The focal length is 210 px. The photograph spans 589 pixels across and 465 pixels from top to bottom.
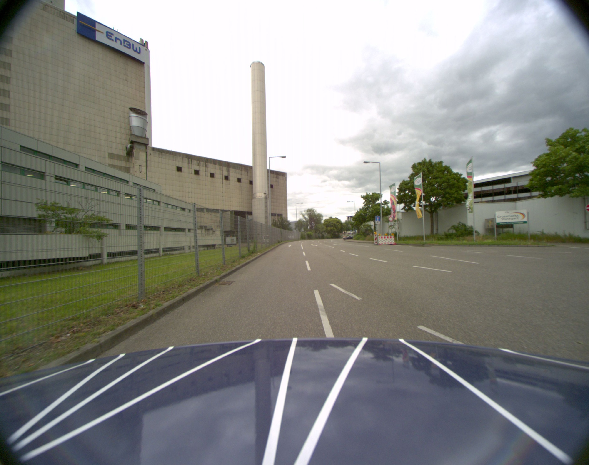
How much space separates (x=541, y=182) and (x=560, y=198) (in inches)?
155

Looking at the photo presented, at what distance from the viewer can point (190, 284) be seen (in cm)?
635

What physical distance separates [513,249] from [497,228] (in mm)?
10922

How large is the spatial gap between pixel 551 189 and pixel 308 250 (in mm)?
20063

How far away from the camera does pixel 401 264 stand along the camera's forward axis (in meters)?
9.63

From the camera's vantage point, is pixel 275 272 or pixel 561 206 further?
pixel 561 206

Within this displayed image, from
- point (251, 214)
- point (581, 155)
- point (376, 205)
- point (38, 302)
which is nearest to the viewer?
point (38, 302)

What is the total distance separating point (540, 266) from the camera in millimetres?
8239

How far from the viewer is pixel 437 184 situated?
2571 centimetres

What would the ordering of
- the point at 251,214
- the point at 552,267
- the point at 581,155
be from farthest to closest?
1. the point at 251,214
2. the point at 581,155
3. the point at 552,267

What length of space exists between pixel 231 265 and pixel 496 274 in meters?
10.7

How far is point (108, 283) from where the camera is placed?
6738 mm

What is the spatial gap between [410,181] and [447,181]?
4443 millimetres

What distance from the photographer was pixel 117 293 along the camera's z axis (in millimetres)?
5501

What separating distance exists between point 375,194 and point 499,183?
209 feet

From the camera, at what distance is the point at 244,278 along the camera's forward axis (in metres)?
8.08

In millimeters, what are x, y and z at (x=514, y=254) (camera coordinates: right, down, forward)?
(12428, 1142, 11745)

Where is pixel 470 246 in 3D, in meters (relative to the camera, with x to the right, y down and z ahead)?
(14.86, 1.01, 17.53)

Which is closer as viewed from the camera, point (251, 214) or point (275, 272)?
point (275, 272)

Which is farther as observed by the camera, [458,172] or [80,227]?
[458,172]

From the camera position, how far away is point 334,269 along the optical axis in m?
9.11

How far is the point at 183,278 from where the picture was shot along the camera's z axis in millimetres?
7367

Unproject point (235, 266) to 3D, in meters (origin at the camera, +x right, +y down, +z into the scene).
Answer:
(-2.93, 1.53, 10.05)
